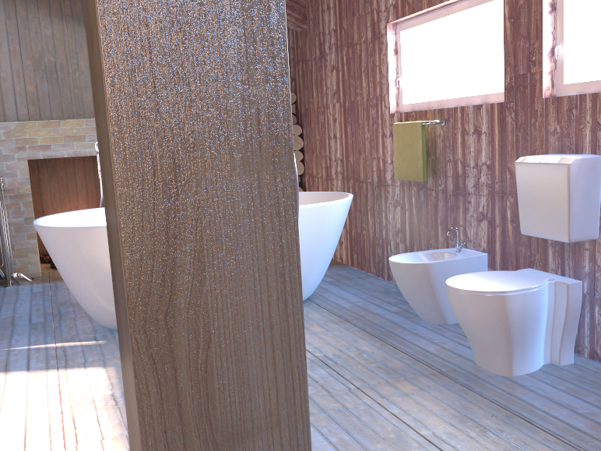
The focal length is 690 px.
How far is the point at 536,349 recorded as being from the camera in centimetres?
294

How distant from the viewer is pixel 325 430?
2.49m

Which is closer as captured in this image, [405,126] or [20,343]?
[20,343]

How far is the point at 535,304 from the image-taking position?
9.32ft

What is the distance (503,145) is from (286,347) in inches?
109

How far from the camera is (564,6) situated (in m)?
3.11

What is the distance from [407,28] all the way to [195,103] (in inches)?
148

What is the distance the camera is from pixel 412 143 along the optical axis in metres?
4.21

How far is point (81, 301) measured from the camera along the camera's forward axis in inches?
155

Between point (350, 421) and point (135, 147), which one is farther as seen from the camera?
point (350, 421)

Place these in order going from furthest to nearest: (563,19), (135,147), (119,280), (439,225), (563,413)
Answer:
(439,225) > (563,19) > (563,413) > (119,280) > (135,147)

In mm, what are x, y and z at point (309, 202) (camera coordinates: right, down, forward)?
(64, -160, 4919)

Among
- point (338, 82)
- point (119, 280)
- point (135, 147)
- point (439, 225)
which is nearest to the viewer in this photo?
point (135, 147)

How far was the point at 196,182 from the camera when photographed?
961mm

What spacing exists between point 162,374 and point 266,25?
511 millimetres

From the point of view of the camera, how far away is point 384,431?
245 centimetres

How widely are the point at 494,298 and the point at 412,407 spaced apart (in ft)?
1.84

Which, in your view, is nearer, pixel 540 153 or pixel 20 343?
pixel 540 153

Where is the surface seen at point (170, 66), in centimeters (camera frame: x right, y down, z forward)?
(-17, -21, 93)

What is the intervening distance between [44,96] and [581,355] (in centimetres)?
478

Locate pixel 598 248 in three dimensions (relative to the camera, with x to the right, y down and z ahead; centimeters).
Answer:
(128, 10, 296)

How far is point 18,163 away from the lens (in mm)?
5733

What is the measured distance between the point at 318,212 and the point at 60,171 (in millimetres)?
4034
